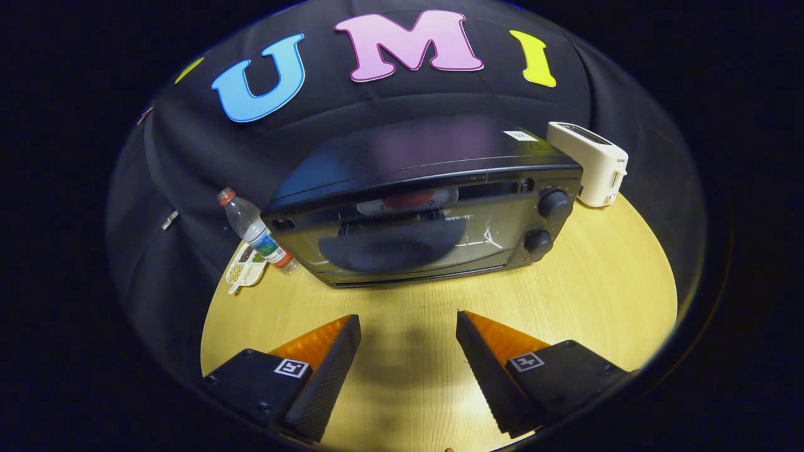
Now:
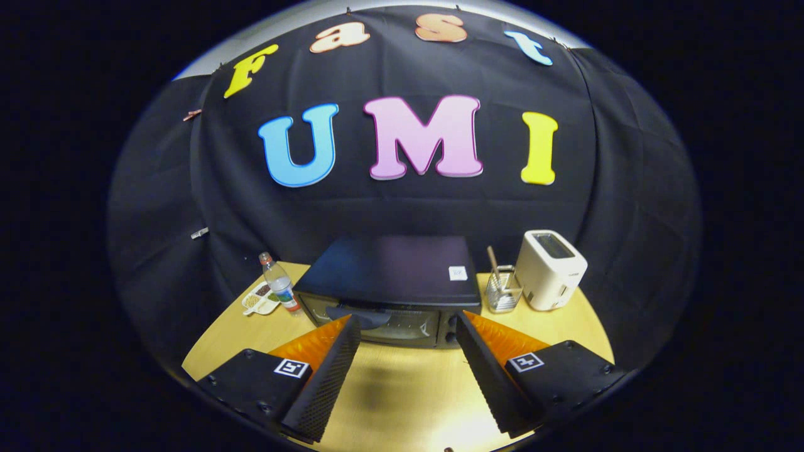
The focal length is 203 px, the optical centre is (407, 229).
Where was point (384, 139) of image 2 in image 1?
[363, 47]
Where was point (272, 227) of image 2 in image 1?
[245, 177]
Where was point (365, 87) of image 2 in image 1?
[335, 14]
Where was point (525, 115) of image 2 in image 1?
[512, 32]
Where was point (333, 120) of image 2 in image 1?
[298, 45]
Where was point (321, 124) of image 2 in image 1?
[285, 52]
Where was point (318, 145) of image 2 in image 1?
[282, 71]
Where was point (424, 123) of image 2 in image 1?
[408, 29]
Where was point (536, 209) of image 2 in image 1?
[546, 109]
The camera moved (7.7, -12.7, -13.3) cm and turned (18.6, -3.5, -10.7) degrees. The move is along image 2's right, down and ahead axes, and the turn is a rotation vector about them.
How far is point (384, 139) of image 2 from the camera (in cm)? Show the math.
Match in image 1: (363, 47)
Lens distortion: too large to triangulate
Depth by eye ≈ 60.5 cm
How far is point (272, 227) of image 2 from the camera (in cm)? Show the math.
Match in image 1: (245, 177)
Lens distortion: too large to triangulate
Depth by eye ≈ 77.9 cm
